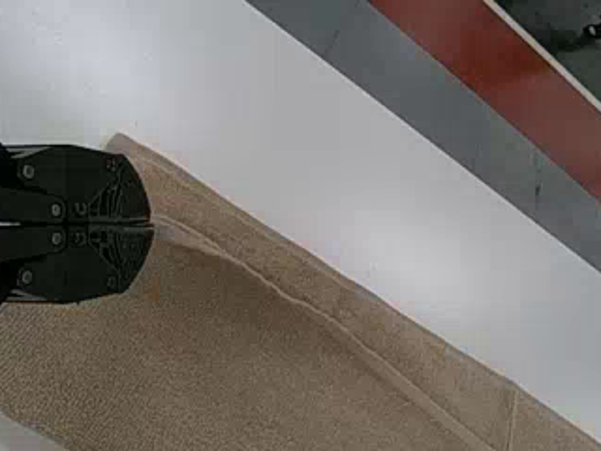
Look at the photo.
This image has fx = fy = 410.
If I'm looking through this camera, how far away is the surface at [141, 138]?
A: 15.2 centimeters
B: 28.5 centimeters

B

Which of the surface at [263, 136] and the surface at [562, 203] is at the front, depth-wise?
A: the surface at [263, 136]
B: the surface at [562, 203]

A

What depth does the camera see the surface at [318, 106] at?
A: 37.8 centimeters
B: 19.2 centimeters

A

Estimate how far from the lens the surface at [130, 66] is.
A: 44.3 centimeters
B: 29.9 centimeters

B

